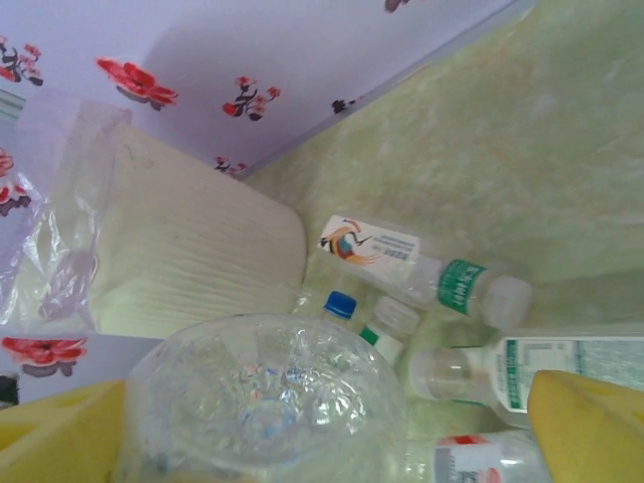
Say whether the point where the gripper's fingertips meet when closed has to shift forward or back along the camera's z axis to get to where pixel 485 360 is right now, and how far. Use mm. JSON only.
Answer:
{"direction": "forward", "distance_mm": 174}

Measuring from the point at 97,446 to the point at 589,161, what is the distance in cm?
34.5

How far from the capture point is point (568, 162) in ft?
1.01

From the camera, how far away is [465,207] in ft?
1.21

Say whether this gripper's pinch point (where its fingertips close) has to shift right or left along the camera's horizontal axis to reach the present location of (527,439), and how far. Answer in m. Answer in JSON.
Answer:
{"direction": "right", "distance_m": 0.124}

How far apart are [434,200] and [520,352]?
0.20 meters

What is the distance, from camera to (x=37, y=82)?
62.2 centimetres

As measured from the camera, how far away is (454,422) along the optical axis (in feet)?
1.03

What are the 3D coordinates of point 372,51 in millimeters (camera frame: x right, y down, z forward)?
(61, -244, 499)

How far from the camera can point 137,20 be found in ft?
1.62

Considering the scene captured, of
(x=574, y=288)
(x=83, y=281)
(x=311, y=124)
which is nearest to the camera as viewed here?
(x=574, y=288)

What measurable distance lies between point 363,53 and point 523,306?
377 mm

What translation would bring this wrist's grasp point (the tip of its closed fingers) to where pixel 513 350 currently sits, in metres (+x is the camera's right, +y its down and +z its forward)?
(0.114, 0.030, 0.145)

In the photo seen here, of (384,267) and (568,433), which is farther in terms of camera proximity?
(384,267)

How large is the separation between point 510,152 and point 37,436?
37.3 centimetres

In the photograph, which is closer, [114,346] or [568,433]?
[568,433]

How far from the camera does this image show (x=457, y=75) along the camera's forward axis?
42.4cm

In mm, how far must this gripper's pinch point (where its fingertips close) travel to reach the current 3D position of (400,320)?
261

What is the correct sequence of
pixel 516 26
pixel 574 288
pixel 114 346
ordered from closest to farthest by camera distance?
pixel 574 288 < pixel 516 26 < pixel 114 346

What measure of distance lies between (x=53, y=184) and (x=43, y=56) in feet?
1.26

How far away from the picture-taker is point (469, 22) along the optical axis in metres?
0.44

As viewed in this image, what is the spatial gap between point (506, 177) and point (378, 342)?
0.18 m

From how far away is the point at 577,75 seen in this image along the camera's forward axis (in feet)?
1.06

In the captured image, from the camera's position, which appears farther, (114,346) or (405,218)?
(114,346)

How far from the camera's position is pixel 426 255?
0.32 metres

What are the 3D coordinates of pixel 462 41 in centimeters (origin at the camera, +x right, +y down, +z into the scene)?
(15.6, -22.7, 44.0)

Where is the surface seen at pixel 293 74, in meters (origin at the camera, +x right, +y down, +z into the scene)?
(-0.045, -0.237, 0.553)
